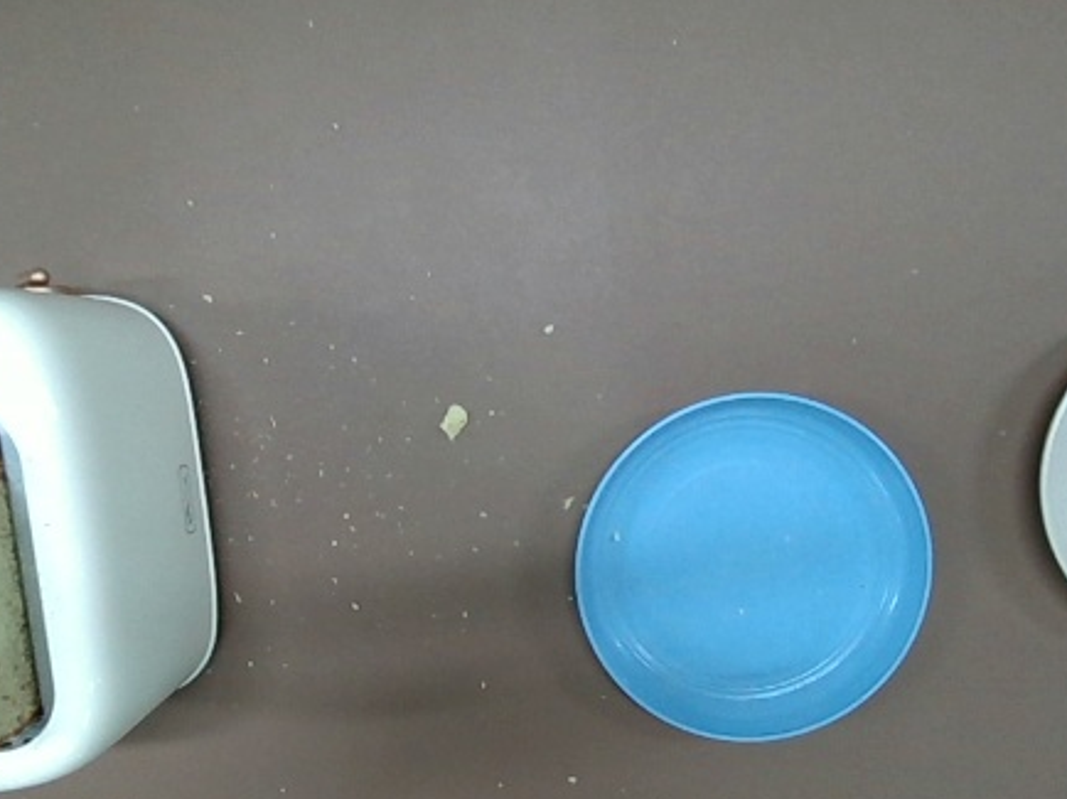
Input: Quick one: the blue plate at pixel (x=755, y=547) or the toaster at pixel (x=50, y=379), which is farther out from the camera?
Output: the blue plate
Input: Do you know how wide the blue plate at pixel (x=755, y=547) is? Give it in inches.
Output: 7.8 inches
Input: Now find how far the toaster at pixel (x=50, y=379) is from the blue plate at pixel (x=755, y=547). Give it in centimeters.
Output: 38.0 centimeters
